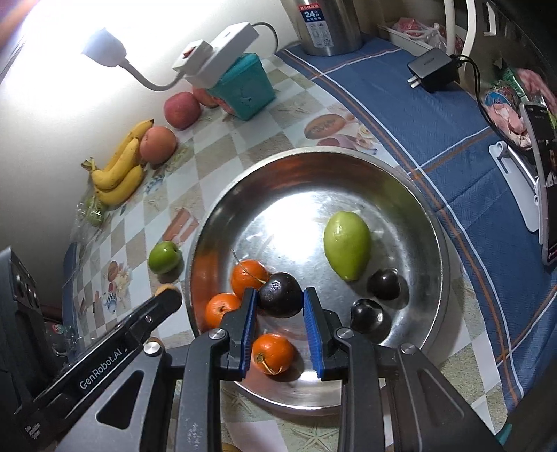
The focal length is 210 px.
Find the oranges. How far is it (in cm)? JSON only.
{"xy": [249, 278], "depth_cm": 17.7}
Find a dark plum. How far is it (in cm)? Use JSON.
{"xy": [280, 293], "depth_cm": 11.6}
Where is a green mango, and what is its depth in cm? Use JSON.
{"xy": [346, 248], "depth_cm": 14.9}
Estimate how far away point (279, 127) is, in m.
0.254
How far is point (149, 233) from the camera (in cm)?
29.8
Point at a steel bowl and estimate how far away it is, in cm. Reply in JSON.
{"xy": [431, 222], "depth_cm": 12.9}
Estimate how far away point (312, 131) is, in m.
0.232
